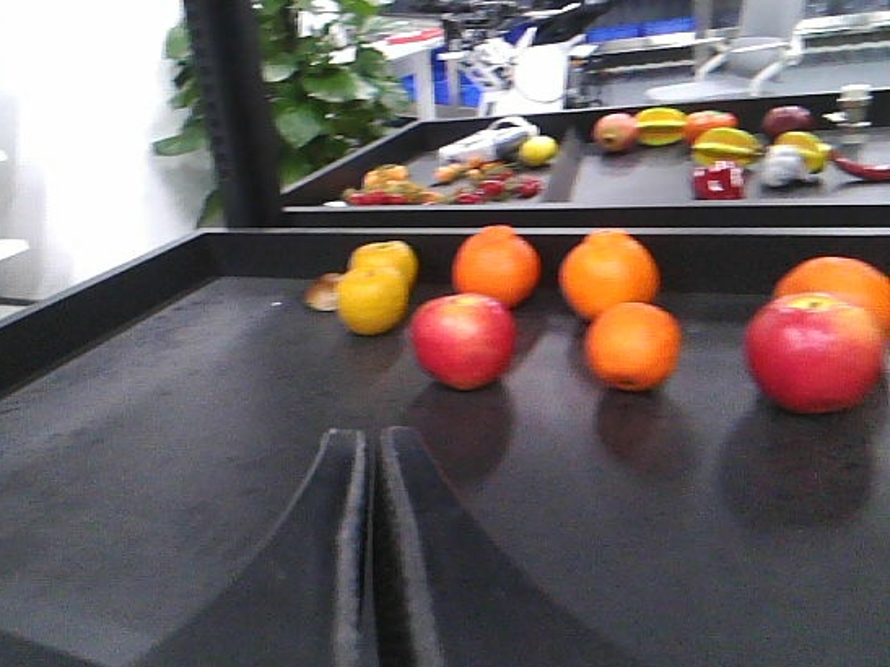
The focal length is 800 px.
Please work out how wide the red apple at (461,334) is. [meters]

Approximately 0.094 m.

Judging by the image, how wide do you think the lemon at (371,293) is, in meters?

0.079 m, roughly.

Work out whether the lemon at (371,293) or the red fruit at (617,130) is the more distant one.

The red fruit is the more distant one.

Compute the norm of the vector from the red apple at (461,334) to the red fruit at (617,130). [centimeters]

99.4 cm or so.

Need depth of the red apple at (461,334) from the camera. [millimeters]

The camera is 720 mm from the red apple at (461,334).

